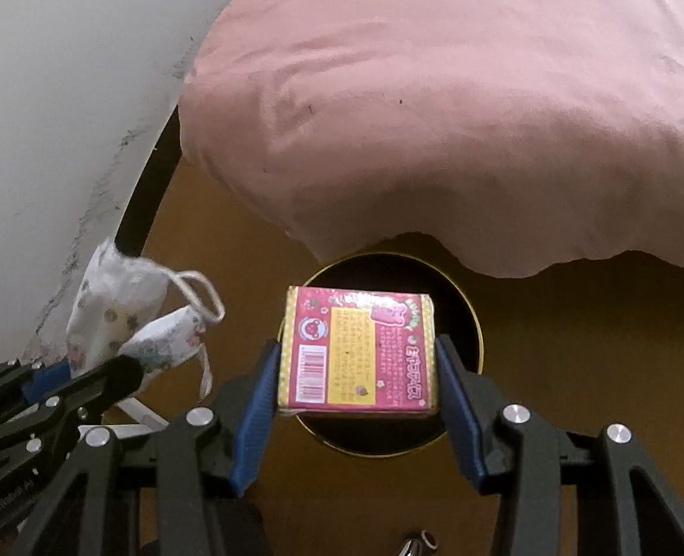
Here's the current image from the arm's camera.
What distance is pixel (371,226) from the camera at?
A. 75.9 cm
B. 36.6 cm
Answer: B
please estimate depth for pixel (294,102)
A. 15.0 cm
B. 21.5 cm
C. 30.8 cm
D. 10.5 cm
Answer: C
Do you think pixel (487,202) or pixel (491,335) is closer to the camera?
A. pixel (491,335)
B. pixel (487,202)
Answer: B
Of pixel (486,387) and pixel (479,10), which lies nearer to the camera?
A. pixel (479,10)
B. pixel (486,387)
Answer: B
Camera-to-pixel (304,202) range?
A. 15.5 cm
B. 23.0 cm
C. 34.1 cm
Answer: C
What's the as-the-crow-flies distance from pixel (487,202) to pixel (479,10)?
A. 42.0 cm
B. 78.8 cm
C. 22.4 cm
Answer: C
